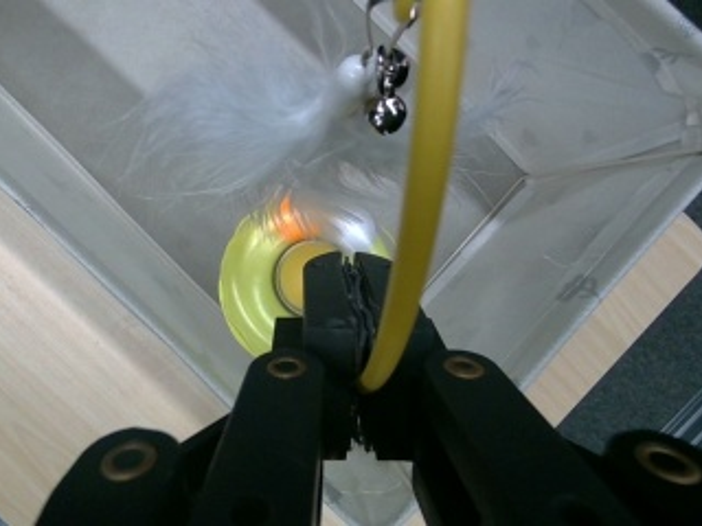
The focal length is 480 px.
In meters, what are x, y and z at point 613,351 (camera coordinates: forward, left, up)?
(0.442, -0.230, -0.079)

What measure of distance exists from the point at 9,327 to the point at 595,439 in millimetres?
1174

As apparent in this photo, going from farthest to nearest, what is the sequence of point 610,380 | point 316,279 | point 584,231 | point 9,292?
point 610,380
point 9,292
point 584,231
point 316,279

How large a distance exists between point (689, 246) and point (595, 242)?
0.253m

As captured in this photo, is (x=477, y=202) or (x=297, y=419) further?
(x=477, y=202)

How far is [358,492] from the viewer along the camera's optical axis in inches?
9.11

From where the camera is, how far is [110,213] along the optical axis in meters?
0.368

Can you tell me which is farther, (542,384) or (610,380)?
(610,380)

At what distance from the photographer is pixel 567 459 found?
0.187 feet

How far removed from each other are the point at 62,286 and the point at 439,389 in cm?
39.7

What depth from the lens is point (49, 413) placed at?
1.230 ft

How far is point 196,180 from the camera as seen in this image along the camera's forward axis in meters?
0.384

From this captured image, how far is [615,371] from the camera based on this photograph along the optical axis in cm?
112.5

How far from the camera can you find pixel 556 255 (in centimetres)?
29.0

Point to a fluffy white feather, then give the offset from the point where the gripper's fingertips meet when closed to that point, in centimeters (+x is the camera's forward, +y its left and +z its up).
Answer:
(248, 110), offset (27.6, 8.3, 13.3)

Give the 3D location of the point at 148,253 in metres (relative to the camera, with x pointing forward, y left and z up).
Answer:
(0.365, 0.162, 0.008)

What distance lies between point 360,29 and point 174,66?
0.159 metres

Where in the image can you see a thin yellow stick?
(417,198)

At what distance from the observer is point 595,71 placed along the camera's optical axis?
297mm

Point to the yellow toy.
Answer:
(253, 286)

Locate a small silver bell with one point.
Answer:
(385,110)
